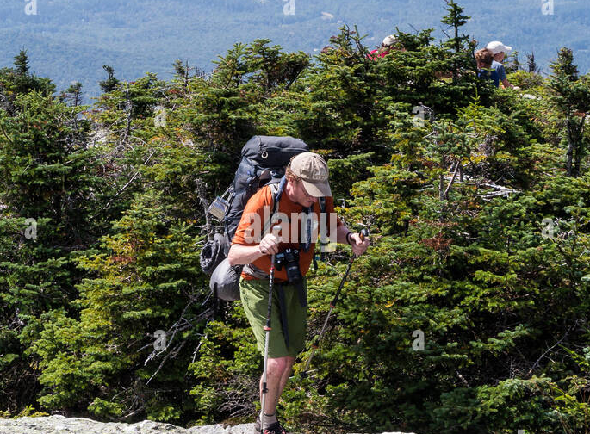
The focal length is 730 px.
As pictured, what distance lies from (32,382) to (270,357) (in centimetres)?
762

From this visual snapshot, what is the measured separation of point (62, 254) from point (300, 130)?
198 inches

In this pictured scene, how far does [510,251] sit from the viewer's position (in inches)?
366

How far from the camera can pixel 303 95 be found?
1316cm

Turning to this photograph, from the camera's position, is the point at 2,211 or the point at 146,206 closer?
the point at 146,206

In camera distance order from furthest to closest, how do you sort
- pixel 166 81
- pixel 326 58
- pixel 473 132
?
pixel 166 81
pixel 326 58
pixel 473 132

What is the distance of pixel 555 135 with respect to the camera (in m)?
15.7

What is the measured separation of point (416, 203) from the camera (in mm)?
9949

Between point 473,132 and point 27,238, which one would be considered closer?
point 473,132

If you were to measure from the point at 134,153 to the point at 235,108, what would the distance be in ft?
9.90

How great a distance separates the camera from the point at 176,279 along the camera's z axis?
11384 millimetres

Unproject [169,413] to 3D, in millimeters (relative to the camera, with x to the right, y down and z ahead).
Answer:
(-1885, 2946, 10763)

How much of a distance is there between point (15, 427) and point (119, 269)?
5855 mm

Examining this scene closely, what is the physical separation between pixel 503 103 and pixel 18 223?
30.2ft

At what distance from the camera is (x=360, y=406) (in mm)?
8714

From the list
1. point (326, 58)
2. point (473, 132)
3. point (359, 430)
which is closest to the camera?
point (359, 430)

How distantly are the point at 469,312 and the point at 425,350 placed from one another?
2.81 feet

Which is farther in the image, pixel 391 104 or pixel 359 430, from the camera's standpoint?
pixel 391 104

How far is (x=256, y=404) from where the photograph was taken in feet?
33.5

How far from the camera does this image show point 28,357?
12.6 meters

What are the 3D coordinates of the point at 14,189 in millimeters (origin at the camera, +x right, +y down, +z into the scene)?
(-5335, -523, 13938)

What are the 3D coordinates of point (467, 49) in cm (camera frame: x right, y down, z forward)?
(325, -315, 1413)

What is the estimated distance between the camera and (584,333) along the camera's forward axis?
358 inches
